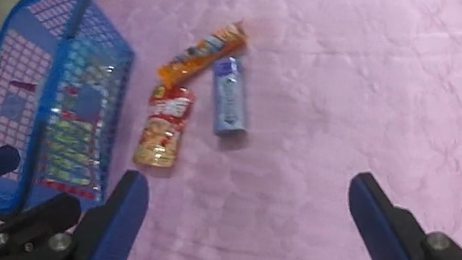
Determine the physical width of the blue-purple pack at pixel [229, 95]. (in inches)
1.2 in
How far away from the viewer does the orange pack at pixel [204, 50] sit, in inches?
13.3 in
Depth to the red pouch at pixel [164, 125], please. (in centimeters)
32.4 cm
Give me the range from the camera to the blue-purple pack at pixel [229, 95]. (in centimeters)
31.1 cm
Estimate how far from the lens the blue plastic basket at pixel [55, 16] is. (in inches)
13.9 in
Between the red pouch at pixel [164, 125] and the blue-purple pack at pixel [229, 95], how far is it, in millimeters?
75 mm
